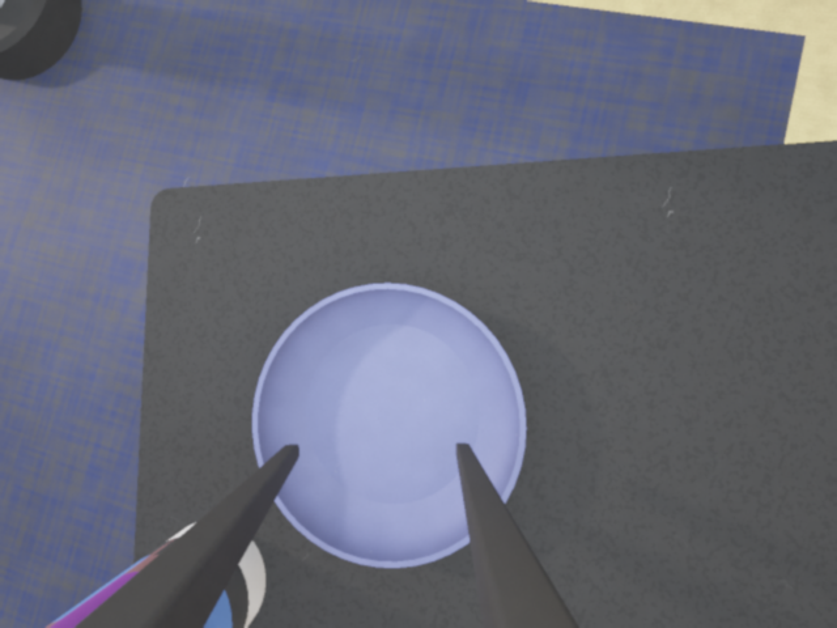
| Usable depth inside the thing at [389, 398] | 0.019 m |
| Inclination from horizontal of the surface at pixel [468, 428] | 0° |
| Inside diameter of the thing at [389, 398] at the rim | 0.131 m |
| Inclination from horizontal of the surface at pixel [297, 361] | 35° |
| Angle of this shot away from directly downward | 7° |
